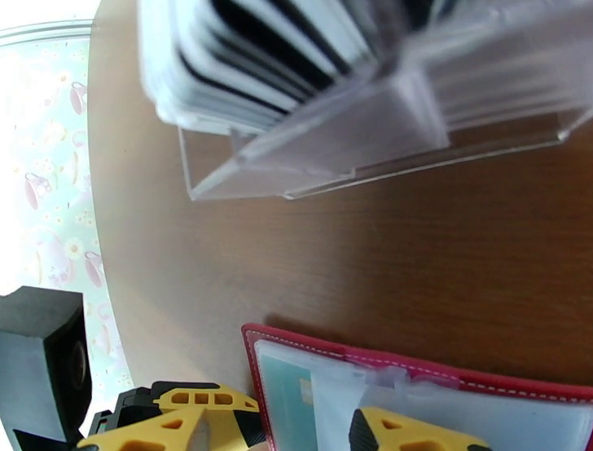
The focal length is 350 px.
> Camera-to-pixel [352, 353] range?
110 mm
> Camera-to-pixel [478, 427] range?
73 mm
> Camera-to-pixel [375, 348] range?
105 mm
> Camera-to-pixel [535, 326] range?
64 mm
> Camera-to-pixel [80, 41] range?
470 mm
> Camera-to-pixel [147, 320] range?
320 mm
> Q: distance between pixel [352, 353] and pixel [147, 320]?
277 mm
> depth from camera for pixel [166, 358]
295 mm
